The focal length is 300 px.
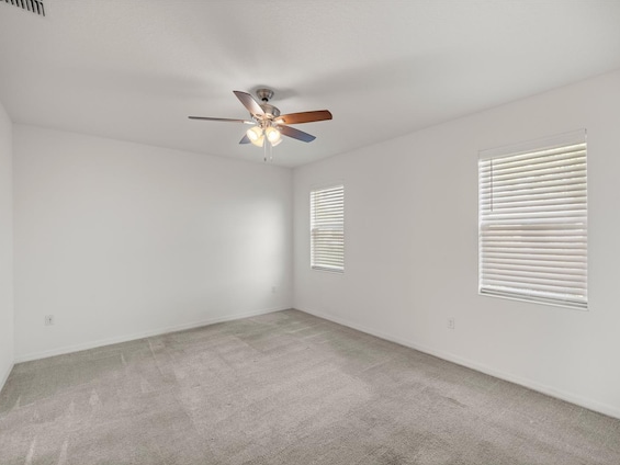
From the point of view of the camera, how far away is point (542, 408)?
94.0 inches

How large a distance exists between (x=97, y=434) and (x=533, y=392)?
11.6ft

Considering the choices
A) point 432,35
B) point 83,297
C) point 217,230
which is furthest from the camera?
point 217,230

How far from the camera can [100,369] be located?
334 cm

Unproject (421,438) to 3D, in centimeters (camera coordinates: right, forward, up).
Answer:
(79, 210, -145)

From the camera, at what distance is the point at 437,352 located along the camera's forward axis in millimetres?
3450

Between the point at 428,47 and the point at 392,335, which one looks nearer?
the point at 428,47

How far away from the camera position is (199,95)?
2798 mm

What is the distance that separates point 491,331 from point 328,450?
6.57ft

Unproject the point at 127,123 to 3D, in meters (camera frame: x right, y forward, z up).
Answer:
(-2.05, 3.55, 1.24)

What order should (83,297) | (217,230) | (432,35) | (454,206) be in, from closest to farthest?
(432,35) → (454,206) → (83,297) → (217,230)

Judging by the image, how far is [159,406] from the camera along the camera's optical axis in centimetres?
260

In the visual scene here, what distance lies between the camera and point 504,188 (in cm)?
293

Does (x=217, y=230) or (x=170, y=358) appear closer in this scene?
(x=170, y=358)

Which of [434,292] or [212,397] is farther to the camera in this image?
[434,292]

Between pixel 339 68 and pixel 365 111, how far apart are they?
88 centimetres

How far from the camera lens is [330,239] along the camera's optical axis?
510 centimetres

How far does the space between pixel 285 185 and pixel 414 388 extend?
160 inches

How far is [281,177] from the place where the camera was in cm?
573

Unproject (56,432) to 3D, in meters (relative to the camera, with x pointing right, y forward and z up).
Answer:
(-1.83, 2.29, -1.45)

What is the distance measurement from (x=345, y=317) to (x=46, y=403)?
3.46 metres

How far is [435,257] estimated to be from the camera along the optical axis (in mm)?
3495

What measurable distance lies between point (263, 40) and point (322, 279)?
151 inches
